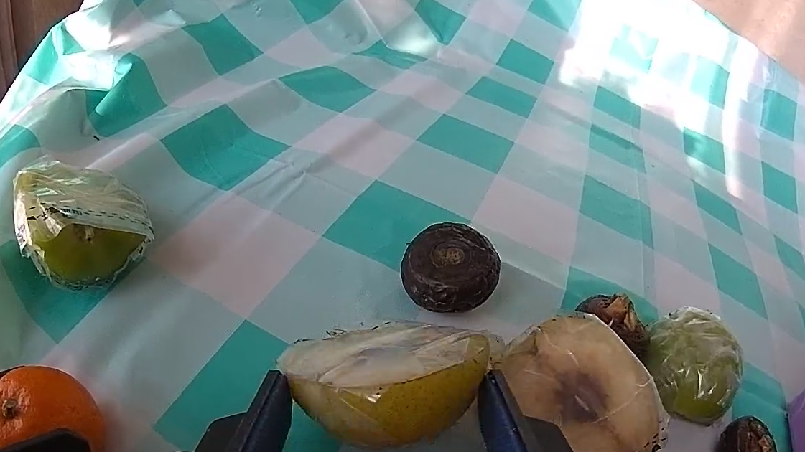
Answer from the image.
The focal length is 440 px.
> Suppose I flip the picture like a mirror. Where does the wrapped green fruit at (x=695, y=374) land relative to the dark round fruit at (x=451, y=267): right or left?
left
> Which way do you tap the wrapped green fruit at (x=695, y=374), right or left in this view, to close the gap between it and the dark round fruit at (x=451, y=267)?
left
